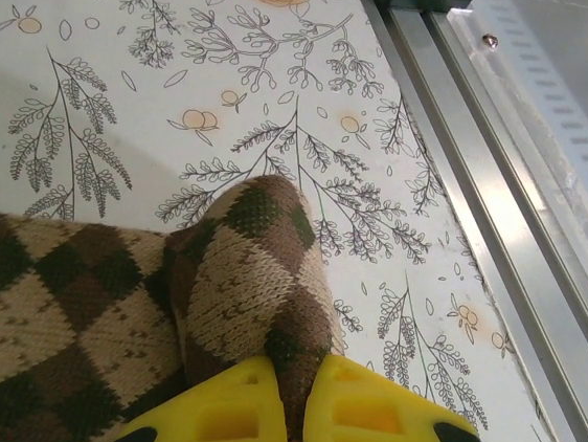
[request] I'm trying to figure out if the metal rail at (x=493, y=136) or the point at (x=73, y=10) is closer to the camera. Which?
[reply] The point at (x=73, y=10)
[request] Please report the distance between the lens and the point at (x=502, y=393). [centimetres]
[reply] About 14.7 centimetres
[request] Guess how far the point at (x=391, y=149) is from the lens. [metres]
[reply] About 0.188 metres
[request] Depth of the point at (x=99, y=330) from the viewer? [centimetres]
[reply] About 10.8 centimetres
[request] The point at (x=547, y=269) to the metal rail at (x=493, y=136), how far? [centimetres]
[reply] About 7.4 centimetres
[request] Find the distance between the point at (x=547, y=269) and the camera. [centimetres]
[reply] About 18.3 centimetres
